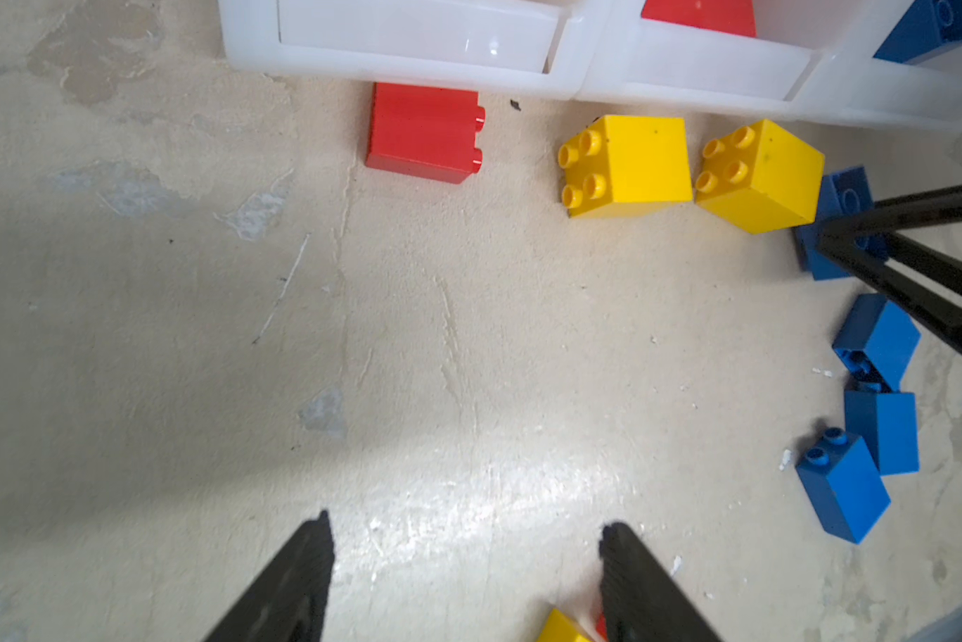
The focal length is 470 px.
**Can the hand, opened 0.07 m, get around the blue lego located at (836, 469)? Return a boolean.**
True

